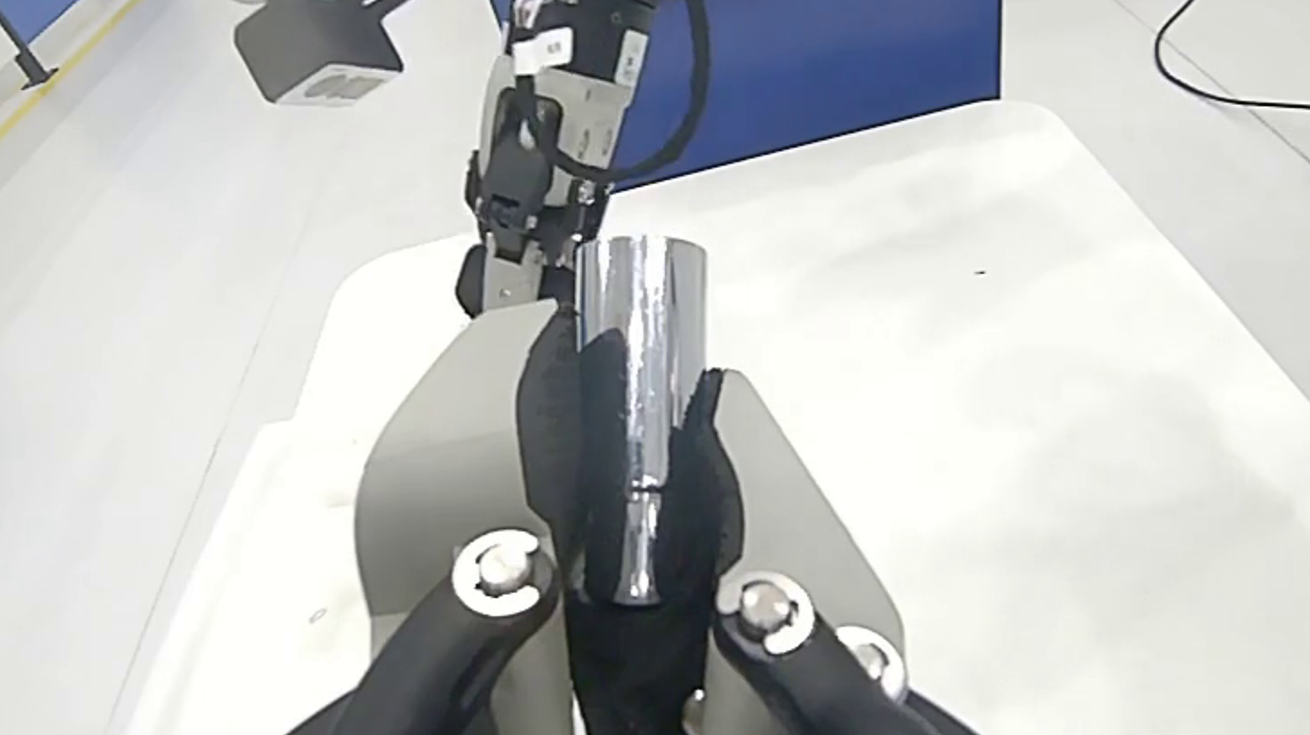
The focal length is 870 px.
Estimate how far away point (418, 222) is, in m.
2.04
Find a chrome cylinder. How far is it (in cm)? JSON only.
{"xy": [636, 290], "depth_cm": 12.9}
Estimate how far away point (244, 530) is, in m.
0.50
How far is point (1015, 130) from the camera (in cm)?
64.0
